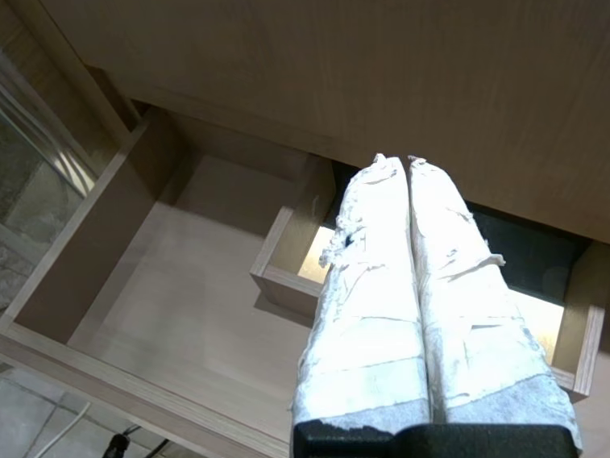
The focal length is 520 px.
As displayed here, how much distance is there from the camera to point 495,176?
50.2cm

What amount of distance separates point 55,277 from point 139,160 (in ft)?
0.607

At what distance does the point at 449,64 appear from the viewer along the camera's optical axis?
15.77 inches

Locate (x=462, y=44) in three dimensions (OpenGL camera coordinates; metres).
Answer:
(0.119, 0.138, -0.378)

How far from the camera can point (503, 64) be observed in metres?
0.377

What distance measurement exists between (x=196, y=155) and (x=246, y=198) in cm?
11.8

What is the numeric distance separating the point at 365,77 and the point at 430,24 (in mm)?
92

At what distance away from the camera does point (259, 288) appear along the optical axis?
0.682 metres

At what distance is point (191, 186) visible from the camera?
82.2cm

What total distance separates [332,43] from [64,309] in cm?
51.2

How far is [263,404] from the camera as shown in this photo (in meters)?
0.679

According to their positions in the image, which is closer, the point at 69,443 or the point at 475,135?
the point at 475,135

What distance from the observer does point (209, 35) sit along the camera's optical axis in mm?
500

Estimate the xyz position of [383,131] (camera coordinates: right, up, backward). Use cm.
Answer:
(8.0, 9.7, -51.6)

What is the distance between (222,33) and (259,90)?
7.3 centimetres

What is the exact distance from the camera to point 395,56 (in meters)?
0.419

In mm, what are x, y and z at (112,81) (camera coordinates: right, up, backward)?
(-244, 189, -694)

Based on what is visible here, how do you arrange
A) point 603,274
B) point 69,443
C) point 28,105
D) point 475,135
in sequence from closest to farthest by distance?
1. point 475,135
2. point 603,274
3. point 28,105
4. point 69,443

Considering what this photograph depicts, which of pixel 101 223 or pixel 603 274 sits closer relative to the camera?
pixel 603 274

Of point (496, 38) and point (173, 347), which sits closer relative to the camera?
point (496, 38)

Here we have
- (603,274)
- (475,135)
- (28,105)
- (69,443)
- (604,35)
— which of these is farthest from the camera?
(69,443)

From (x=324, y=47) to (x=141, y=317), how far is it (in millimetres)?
476

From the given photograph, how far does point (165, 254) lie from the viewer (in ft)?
2.575
